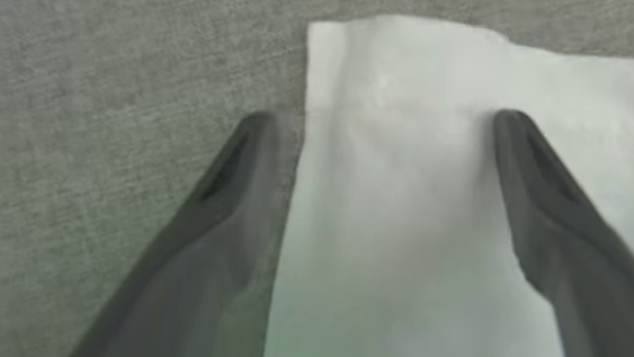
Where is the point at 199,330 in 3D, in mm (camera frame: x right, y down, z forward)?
(-15, 19, 76)

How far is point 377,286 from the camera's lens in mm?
106

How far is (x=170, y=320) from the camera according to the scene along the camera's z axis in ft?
0.237

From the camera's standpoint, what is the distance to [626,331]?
0.208 ft

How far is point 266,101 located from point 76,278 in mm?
49

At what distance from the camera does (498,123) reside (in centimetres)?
9.9

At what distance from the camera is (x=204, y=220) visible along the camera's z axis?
0.270 ft

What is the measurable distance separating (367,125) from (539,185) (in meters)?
0.034

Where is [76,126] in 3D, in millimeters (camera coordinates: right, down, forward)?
(-46, -10, 108)

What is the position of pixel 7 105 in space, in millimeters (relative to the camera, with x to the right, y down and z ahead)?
(-59, -14, 108)

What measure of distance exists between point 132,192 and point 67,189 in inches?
0.48

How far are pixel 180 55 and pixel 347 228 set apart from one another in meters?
0.046

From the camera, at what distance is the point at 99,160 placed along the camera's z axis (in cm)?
10.9

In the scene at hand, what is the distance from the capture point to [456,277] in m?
0.105

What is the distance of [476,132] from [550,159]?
0.062 ft

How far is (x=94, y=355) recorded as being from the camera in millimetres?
67

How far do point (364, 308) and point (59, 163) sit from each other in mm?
64

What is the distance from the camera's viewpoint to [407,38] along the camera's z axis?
10.4cm
